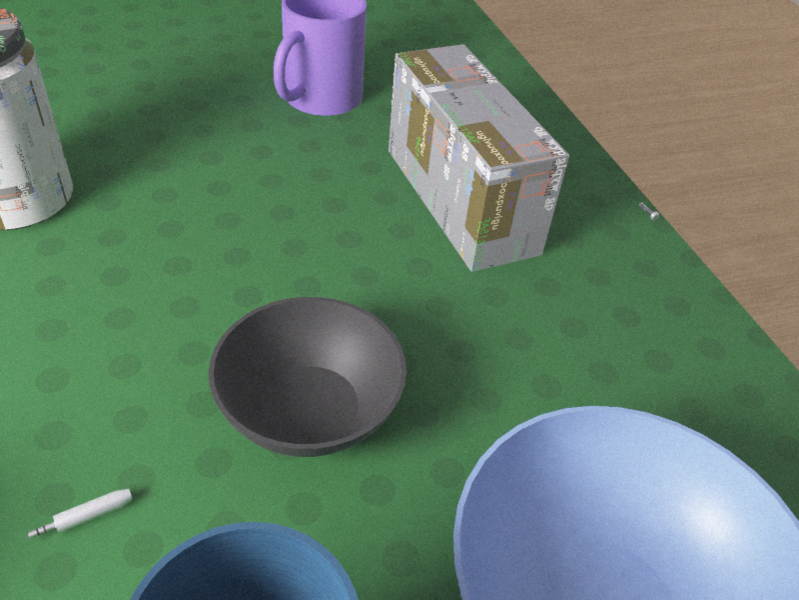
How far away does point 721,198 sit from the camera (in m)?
2.081

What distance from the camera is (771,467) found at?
0.475m

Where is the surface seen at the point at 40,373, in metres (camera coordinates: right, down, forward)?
(-0.230, 0.047, 0.486)

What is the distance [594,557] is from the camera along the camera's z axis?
419 mm

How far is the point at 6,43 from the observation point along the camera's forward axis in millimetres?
497

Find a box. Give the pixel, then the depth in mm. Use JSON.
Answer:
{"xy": [474, 156], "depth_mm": 532}

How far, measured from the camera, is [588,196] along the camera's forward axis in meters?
0.663

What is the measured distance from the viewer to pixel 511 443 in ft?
1.346

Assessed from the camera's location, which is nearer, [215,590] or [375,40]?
[215,590]

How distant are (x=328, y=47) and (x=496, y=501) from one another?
442 millimetres

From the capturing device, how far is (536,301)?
1.855ft

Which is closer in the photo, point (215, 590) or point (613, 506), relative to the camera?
point (215, 590)

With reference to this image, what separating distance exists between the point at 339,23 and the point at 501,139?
0.216 meters

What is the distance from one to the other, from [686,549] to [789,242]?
1787mm

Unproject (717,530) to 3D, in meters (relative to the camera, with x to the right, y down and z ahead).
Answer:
(0.174, 0.126, 0.415)

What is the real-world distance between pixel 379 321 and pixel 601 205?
27.3 cm

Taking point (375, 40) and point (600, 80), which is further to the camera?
point (600, 80)

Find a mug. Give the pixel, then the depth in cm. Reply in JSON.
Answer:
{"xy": [322, 55], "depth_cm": 68.1}

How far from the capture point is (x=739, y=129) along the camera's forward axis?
2346 mm
